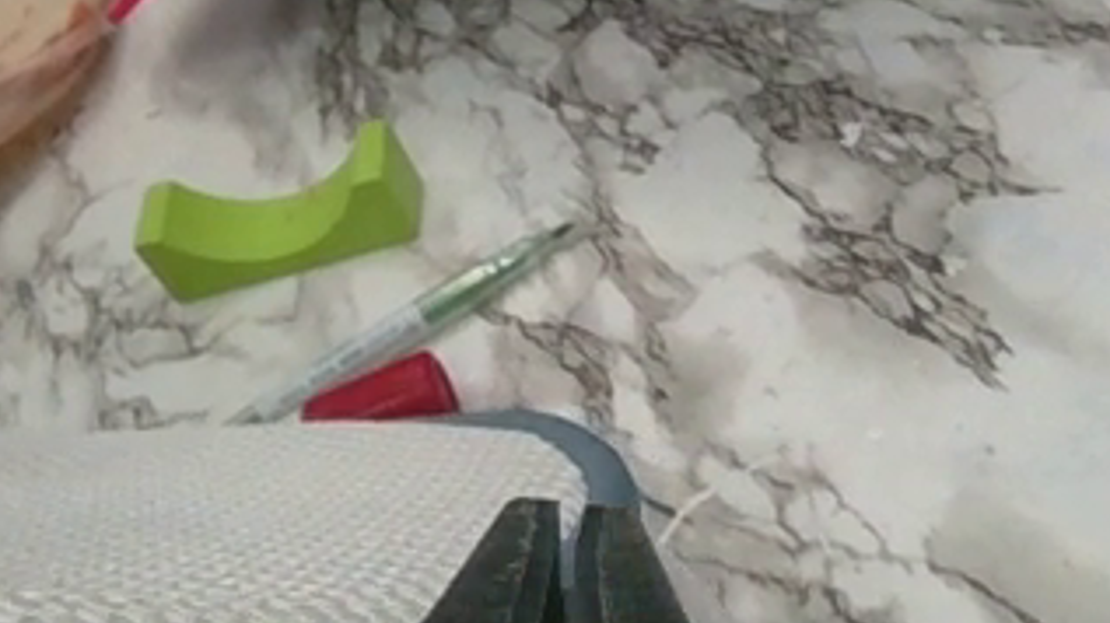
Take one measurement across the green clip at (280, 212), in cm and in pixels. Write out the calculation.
Real size ≈ 8.0 cm
Edge pixels: (137, 251), (418, 175)
Size in the image = √((418 - 137)² + (251 - 175)²) = 291 px
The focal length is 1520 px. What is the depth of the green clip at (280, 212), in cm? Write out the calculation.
Distance = focal length × real size / size in the image = 1520 × 8.0 / 291 = 41.8 cm
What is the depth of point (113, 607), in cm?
14.8
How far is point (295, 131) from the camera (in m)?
0.47
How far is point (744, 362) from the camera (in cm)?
35.7
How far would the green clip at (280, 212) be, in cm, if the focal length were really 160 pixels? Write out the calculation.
Distance = focal length × real size / size in the image = 160 × 8.0 / 291 = 4.4 cm
